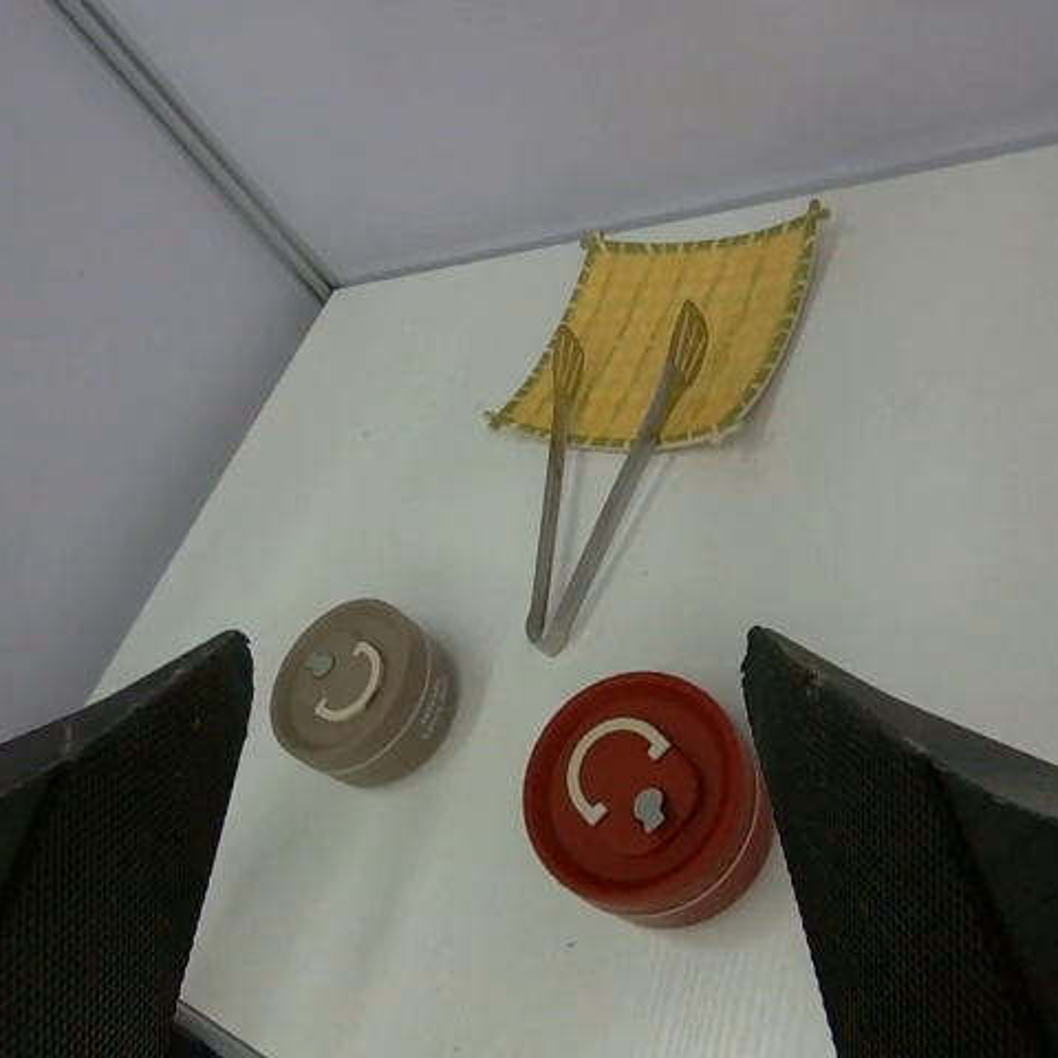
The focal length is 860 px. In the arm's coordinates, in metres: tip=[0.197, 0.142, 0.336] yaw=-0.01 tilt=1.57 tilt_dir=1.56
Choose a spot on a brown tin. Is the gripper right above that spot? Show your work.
Brown tin: at (358, 691)
Going straight down, the gripper lands at: (885, 1003)
Error right in the image ≈ -0.257 m
Error up in the image ≈ 0.196 m
Image right, in the arm's axes = (cos(yaw), sin(yaw)) = (cos(-0.01), sin(-0.01)) = (1.000, -0.010)
Image up, in the arm's axes = (-sin(yaw), cos(yaw)) = (0.010, 1.000)
Move = error right · image right + error up · image up = -0.257 · (1.000, -0.010) + 0.196 · (0.010, 1.000) = (-0.255, 0.199) m
Goal = tip + move = (0.197, 0.142) + (-0.255, 0.199) = (-0.058, 0.341) m
Length of the move = √((-0.255)² + 0.199²) = 0.323 m
Lined up (within 0.02 m)? 0.323 ≥ 0.02, so no
